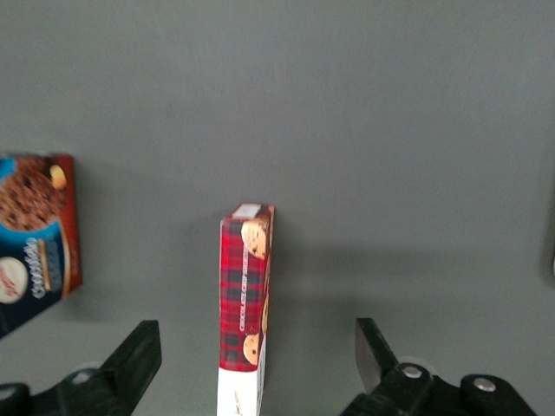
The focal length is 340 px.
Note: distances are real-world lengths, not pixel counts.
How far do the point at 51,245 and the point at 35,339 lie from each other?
0.497 feet

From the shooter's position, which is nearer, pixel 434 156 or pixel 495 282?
pixel 434 156

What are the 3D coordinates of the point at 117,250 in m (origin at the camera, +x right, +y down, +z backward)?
(-0.186, 0.043, -0.384)

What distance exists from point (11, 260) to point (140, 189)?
131 mm

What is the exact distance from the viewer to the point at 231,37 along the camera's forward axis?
1.113ft

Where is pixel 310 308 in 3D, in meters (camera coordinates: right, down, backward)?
(0.035, 0.114, -0.396)

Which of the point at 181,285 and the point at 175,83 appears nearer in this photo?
the point at 175,83

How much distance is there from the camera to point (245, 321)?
11.85 inches

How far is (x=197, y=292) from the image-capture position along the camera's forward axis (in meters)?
0.39

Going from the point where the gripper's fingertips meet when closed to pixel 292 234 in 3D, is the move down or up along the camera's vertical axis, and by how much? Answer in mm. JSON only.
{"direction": "up", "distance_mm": 28}

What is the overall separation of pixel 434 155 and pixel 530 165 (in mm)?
104

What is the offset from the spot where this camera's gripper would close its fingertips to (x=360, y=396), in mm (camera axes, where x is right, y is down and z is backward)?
(33, -5, 77)

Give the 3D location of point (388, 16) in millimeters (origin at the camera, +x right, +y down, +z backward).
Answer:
(108, -196, -334)

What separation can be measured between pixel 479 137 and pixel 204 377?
16.66 inches

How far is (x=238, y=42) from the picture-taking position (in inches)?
13.39

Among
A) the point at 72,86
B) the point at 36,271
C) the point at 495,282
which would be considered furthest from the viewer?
the point at 495,282

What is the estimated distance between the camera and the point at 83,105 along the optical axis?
0.35 m

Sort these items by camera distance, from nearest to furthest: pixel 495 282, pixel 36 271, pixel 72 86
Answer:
1. pixel 36 271
2. pixel 72 86
3. pixel 495 282

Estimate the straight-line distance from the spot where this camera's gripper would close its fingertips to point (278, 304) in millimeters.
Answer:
238

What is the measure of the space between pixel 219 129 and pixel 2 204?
20.3 centimetres

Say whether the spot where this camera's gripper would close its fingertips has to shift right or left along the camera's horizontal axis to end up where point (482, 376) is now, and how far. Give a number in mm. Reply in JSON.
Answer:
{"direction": "right", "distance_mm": 72}

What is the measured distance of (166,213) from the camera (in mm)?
375

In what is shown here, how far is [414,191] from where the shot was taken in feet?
1.21

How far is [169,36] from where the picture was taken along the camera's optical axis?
340 millimetres

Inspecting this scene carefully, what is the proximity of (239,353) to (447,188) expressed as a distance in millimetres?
276

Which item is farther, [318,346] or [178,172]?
[318,346]

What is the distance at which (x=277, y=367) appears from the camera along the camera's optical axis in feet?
1.35
